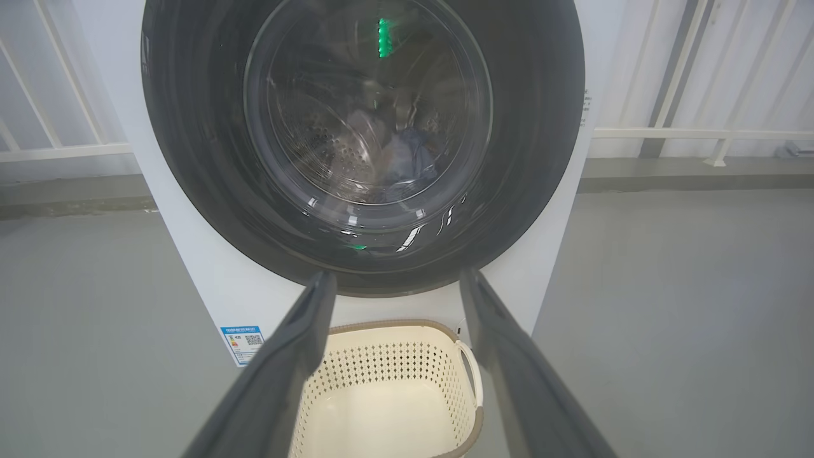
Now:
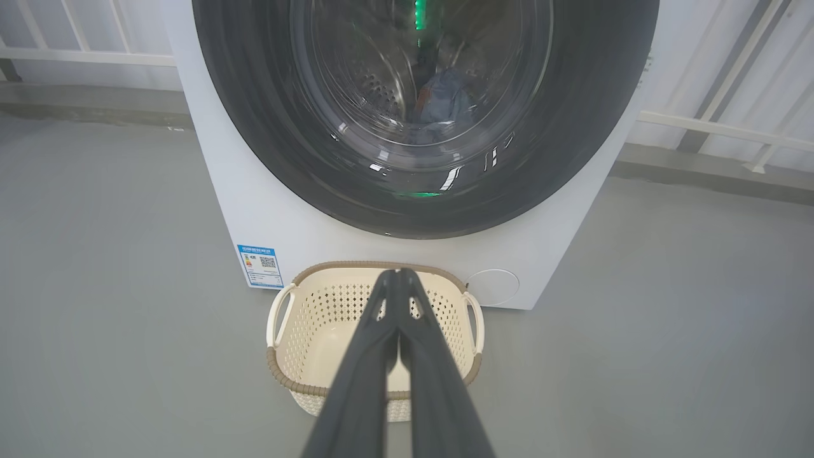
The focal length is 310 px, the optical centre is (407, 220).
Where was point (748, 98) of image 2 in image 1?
[694, 101]
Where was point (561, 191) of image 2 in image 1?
[532, 225]
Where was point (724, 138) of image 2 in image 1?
[680, 140]
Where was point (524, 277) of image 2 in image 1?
[516, 313]
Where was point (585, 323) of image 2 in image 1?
[585, 348]
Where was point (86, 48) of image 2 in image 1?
[58, 145]
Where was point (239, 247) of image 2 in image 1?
[222, 329]
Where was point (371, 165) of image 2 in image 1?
[342, 231]
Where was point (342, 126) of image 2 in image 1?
[311, 201]
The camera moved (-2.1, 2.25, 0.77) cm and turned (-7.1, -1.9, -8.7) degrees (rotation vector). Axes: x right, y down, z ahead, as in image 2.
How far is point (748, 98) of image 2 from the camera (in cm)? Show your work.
Match in image 1: (694, 101)
Lens distortion: too large to triangulate
Depth by eye ≈ 111.7 cm
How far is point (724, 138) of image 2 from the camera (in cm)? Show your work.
Match in image 1: (680, 140)
Lens distortion: too large to triangulate
Depth by eye ≈ 127.5 cm
